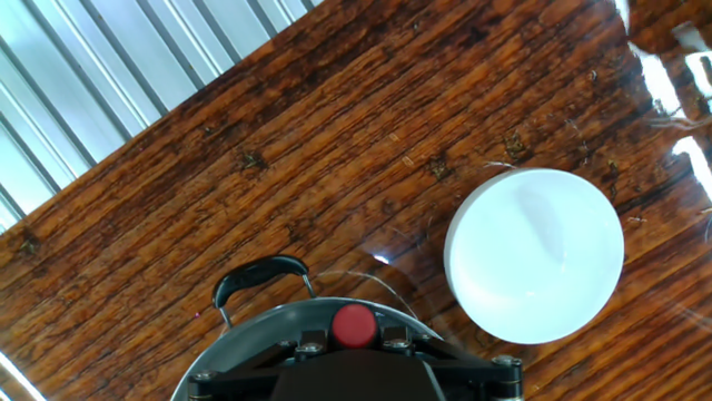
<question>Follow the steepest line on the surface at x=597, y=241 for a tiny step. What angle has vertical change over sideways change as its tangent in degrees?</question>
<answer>around 58 deg</answer>
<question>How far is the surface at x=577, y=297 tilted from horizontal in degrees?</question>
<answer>around 62 deg</answer>
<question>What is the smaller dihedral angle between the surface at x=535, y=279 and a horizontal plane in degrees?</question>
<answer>around 11 deg</answer>
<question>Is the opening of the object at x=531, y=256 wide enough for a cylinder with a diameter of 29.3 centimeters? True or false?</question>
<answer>false</answer>
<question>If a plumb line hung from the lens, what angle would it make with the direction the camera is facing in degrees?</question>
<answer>around 11 deg</answer>
